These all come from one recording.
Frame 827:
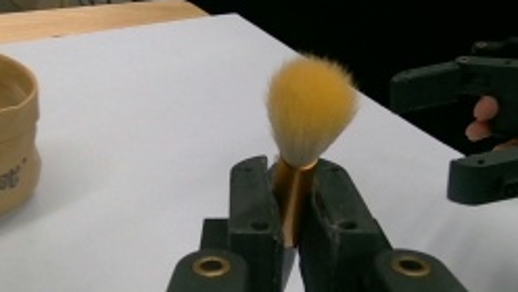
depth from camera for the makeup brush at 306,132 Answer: 3.2 inches
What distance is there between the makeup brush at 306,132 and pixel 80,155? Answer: 11.1 inches
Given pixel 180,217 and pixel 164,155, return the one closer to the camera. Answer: pixel 180,217
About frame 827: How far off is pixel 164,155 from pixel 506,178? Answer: 9.4 inches
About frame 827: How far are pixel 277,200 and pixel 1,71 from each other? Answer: 9.3 inches
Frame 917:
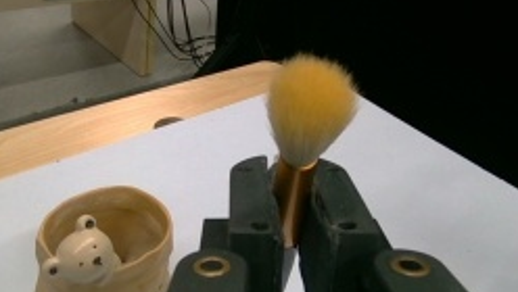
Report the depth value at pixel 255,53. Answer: 62.6 inches
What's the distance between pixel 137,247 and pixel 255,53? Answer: 53.1 inches
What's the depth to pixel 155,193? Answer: 15.8 inches
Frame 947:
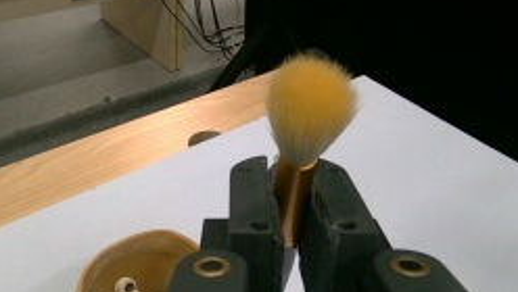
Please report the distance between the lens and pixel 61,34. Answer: 75.0 inches
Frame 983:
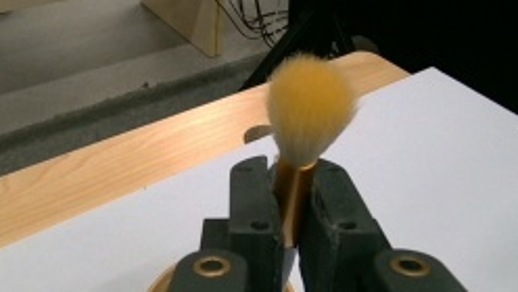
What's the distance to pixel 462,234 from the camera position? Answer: 14.5 inches
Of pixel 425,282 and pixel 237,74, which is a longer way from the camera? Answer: pixel 237,74
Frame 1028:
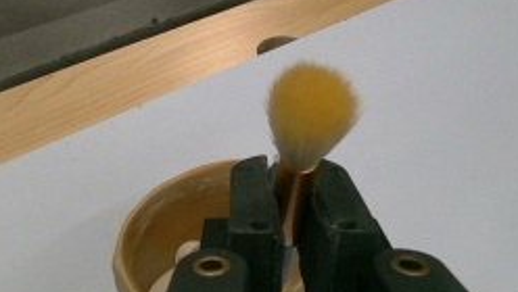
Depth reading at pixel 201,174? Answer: 7.0 inches
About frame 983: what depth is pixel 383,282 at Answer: 2.6 inches
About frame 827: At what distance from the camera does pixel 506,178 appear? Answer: 7.9 inches
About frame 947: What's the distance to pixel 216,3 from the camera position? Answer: 74.4 inches
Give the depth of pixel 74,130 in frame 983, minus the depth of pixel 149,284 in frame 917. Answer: 42.8 inches
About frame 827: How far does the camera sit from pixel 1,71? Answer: 10.2 inches
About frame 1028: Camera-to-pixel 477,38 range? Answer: 15.6 inches
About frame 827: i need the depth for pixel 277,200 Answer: 3.6 inches
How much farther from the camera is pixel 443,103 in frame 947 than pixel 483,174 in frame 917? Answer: 26.0 inches
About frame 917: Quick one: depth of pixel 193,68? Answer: 74.7 inches
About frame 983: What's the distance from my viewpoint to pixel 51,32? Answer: 69.8 inches
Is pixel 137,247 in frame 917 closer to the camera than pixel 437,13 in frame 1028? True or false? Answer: true
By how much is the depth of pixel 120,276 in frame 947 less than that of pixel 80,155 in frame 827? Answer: 2.3 inches
